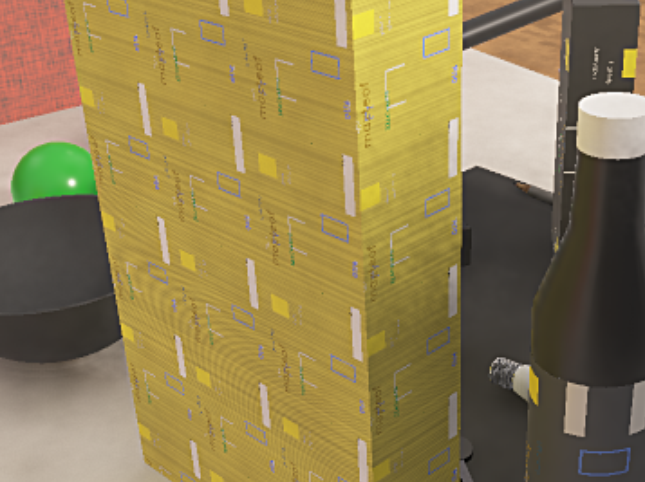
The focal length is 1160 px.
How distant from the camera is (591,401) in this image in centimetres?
49.8

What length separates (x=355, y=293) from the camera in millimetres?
454

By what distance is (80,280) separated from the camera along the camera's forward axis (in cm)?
83.4

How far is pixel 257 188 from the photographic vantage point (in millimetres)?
478

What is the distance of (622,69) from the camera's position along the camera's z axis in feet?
2.39

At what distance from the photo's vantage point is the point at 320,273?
1.528 feet
